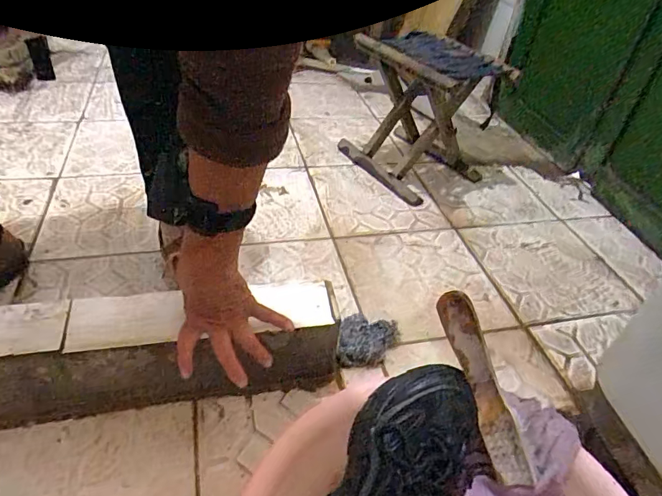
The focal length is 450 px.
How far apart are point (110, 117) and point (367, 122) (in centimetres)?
65.2

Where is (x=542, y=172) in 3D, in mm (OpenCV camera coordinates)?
(527, -188, 1125)

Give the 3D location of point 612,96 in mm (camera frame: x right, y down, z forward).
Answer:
(631, -341, 1014)

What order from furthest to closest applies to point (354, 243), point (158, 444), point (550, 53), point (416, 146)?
point (550, 53) > point (416, 146) > point (354, 243) > point (158, 444)

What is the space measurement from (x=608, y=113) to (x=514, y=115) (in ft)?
0.887

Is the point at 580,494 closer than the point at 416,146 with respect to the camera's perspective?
Yes

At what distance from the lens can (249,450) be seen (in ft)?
1.753

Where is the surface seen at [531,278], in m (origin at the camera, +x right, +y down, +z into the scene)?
(0.360, 0.055, 0.812)

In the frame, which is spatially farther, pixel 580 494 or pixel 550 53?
pixel 550 53

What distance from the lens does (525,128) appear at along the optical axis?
1.218m

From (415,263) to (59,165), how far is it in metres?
0.754

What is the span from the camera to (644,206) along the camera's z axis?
877 millimetres

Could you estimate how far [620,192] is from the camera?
0.947 metres

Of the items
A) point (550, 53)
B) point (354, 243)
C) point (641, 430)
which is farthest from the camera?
point (550, 53)

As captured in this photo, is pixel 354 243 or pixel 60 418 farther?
pixel 354 243

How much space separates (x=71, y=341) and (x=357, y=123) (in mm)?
943

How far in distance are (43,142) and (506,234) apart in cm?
101.1

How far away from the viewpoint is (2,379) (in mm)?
476

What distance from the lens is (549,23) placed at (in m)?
1.182

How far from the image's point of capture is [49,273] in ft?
2.321

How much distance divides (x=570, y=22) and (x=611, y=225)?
538 mm

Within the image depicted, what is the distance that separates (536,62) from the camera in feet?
3.975

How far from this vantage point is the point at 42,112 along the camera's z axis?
3.601 feet
